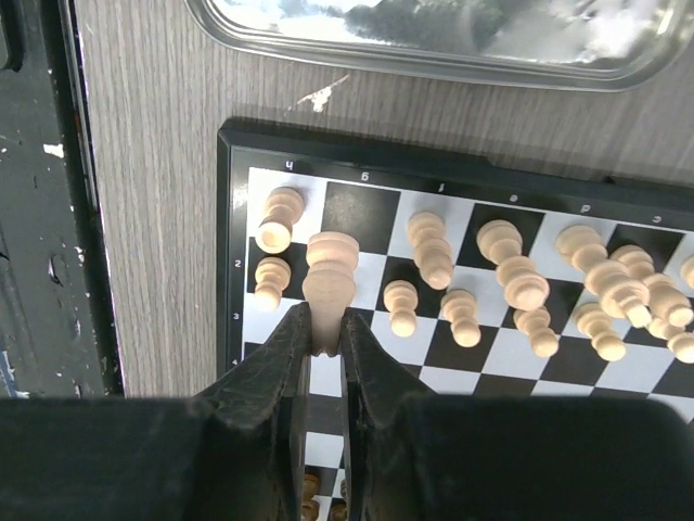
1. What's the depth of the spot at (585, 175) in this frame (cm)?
I'd estimate 21.0 centimetres.
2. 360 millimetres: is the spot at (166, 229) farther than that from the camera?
no
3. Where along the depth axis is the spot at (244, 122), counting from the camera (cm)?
Depth: 19.9 centimetres.
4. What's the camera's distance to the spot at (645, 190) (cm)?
Close to 20.4 centimetres.
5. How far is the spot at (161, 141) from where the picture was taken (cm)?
About 20.6 centimetres from the camera.
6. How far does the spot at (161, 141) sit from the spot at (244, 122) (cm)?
I'd say 4.0 centimetres.
